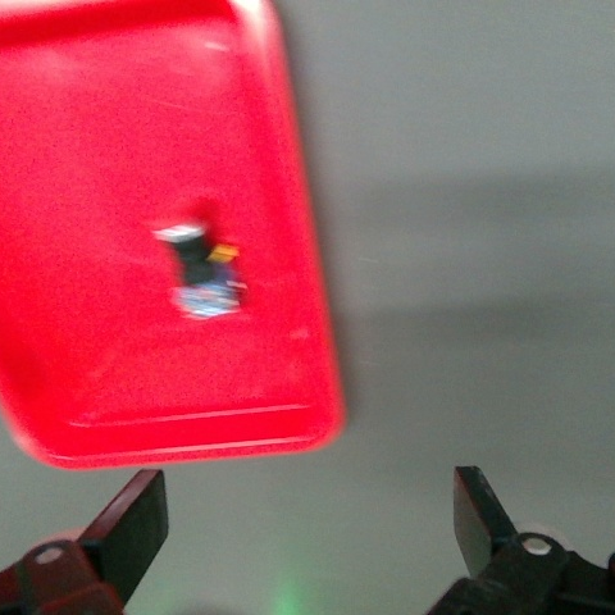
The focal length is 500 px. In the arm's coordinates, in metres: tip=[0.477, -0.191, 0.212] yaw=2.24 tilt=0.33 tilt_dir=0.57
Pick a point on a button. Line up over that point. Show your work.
Button: at (201, 272)
Spot straight below the gripper: (338, 276)
Gap right in the picture ≈ -0.091 m
Gap up in the picture ≈ 0.014 m
Picture right, in the arm's axes = (cos(yaw), sin(yaw)) = (cos(2.24), sin(2.24)) = (-0.620, 0.784)
Picture up, in the arm's axes = (-sin(yaw), cos(yaw)) = (-0.784, -0.620)
Move = gap right × picture right + gap up × picture up = -0.091 × (-0.620, 0.784) + 0.014 × (-0.784, -0.620) = (0.045, -0.080) m
Goal = tip + move = (0.477, -0.191) + (0.045, -0.080) = (0.522, -0.271) m
Length of the move = √(0.045² + (-0.080)²) = 0.092 m
Already lined up (within 0.02 m)? 0.092 ≥ 0.02, so no
